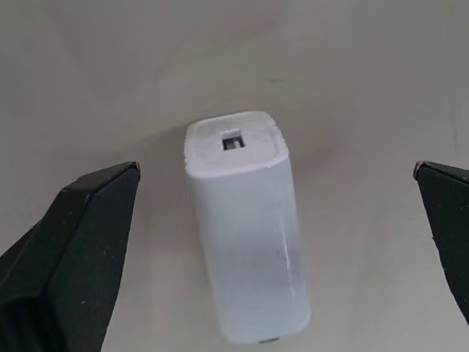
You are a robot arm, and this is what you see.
Is the small white rectangular plastic charger at pixel 246,223 small enough across to fit a 5 centimeters opening? Answer in JSON.
Answer: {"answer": true}
Longest visible extent of the small white rectangular plastic charger at pixel 246,223? (in cm) Answer in JSON.
Answer: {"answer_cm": 5.6}
